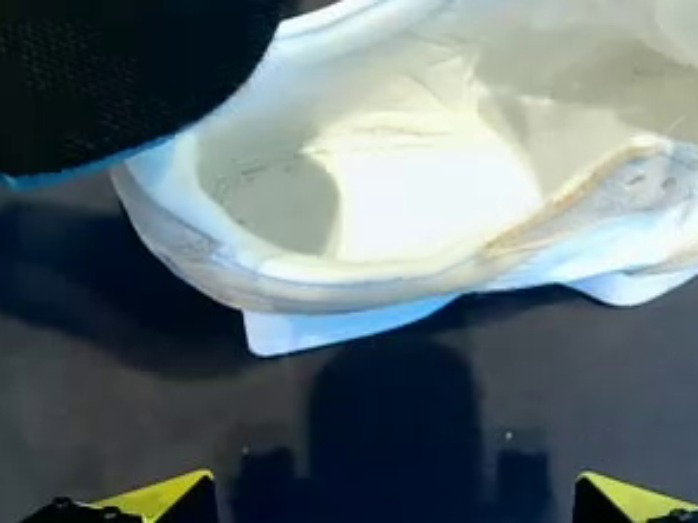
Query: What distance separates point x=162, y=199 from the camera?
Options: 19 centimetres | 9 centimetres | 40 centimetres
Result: 9 centimetres
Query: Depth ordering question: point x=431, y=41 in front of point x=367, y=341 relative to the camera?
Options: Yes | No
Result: Yes
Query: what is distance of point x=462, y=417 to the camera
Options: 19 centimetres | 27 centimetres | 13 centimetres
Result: 19 centimetres
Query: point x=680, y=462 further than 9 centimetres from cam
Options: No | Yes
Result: Yes
